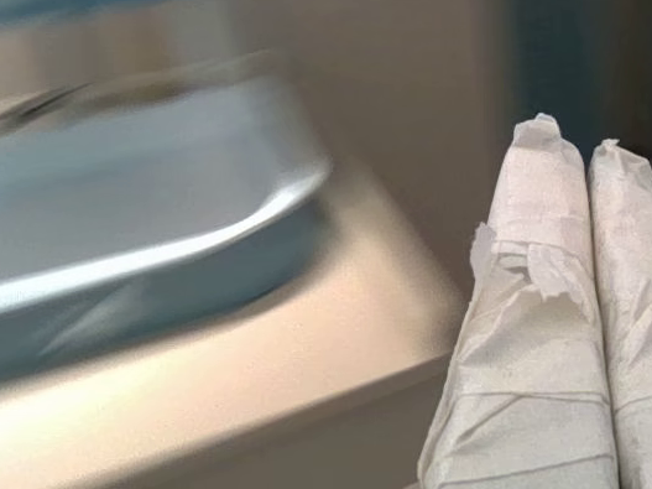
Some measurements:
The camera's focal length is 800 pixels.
Q1. So which is further, the spot at pixel (198, 260) or the spot at pixel (32, 164)?
A1. The spot at pixel (32, 164).

Q2. If you stretched a string from the spot at pixel (198, 260) straight to the spot at pixel (636, 1), how long would it be? Use cm.
A2. ~196.9 cm.

Q3. Order the spot at pixel (433, 149) and the spot at pixel (64, 198) by distance to the camera: which is closest?
A3. The spot at pixel (64, 198).

